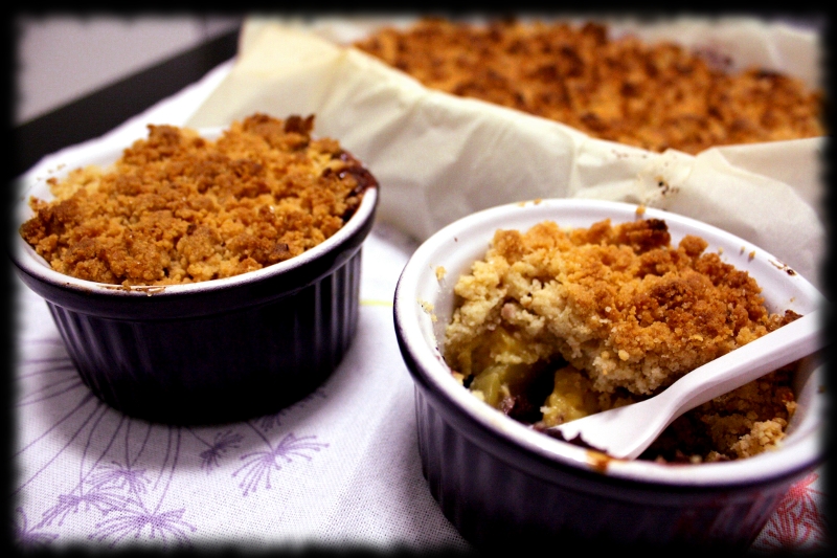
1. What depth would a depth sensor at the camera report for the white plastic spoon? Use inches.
6.6in
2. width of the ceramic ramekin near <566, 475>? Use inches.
3.2in
